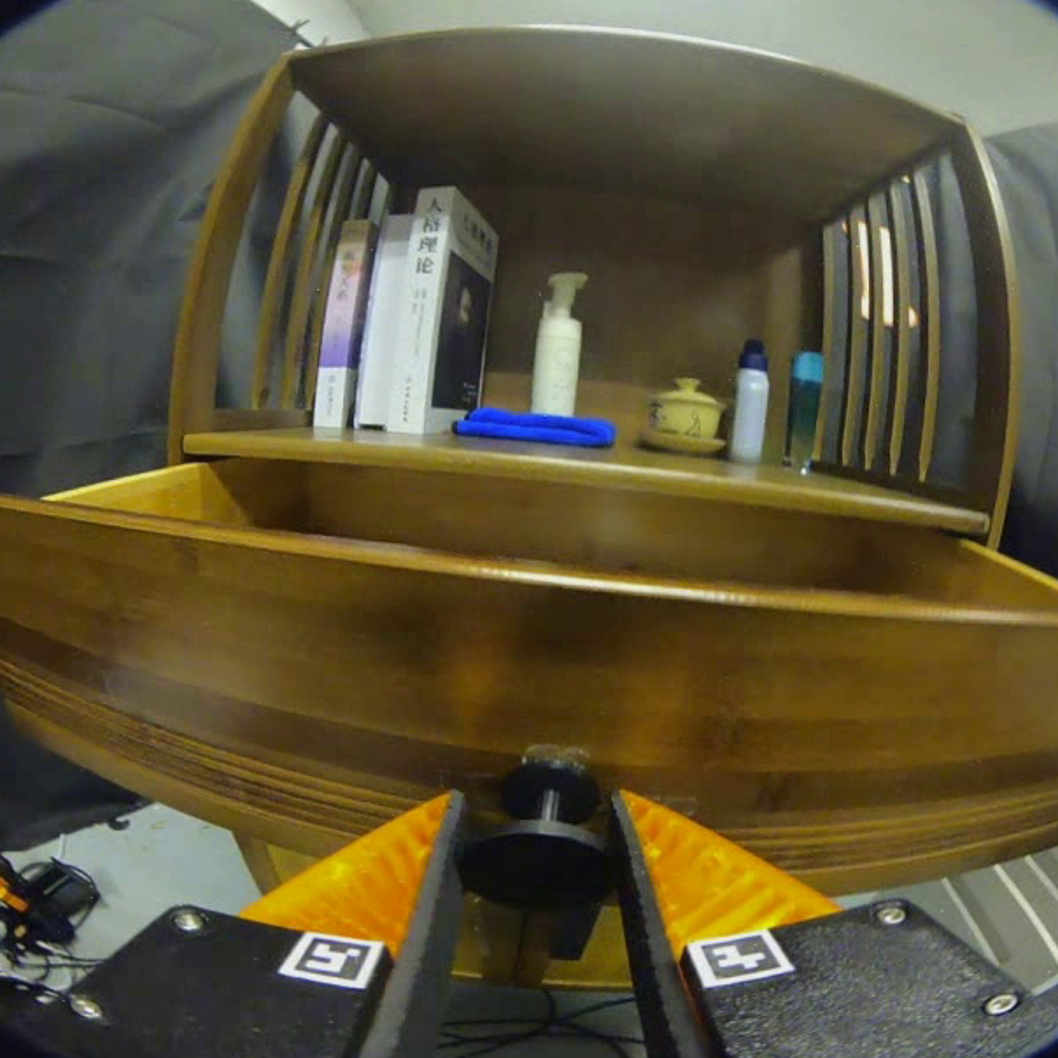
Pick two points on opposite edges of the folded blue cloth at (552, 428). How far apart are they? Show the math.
Actual size ≈ 13.8 cm
Opposite edges: (460, 420), (615, 435)
Apparent size = √((615 − 460)² + (435 − 420)²) = 156 px
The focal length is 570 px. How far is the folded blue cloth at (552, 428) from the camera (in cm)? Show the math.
Depth = focal length × actual size ÷ apparent size = 570 × 13.8 ÷ 156 = 50.4 cm
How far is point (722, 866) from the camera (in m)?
0.096
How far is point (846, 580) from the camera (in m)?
0.414
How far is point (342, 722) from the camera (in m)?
0.155
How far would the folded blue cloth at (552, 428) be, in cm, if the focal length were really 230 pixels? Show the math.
Depth = focal length × actual size ÷ apparent size = 230 × 13.8 ÷ 156 = 20.3 cm
